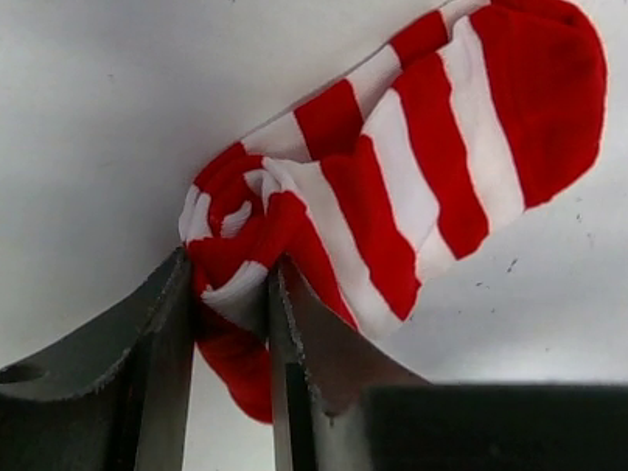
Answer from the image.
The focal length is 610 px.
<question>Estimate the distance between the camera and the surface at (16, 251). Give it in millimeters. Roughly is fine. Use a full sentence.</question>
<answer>The surface at (16, 251) has a depth from the camera of 137mm.</answer>
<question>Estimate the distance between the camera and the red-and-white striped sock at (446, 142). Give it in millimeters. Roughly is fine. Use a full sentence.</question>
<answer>The red-and-white striped sock at (446, 142) has a depth from the camera of 168mm.</answer>
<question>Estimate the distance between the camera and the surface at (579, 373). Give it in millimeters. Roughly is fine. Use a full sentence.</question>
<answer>The surface at (579, 373) has a depth from the camera of 332mm.</answer>
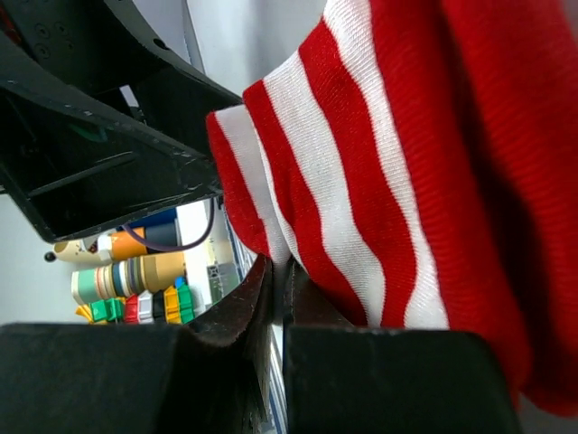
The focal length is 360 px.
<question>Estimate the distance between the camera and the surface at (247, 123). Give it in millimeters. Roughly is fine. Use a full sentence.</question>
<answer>The surface at (247, 123) has a depth from the camera of 124mm.</answer>
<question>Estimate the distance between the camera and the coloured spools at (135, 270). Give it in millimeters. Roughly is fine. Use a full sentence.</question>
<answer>The coloured spools at (135, 270) have a depth from the camera of 2369mm.</answer>
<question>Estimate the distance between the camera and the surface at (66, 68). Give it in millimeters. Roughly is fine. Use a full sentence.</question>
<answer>The surface at (66, 68) has a depth from the camera of 166mm.</answer>
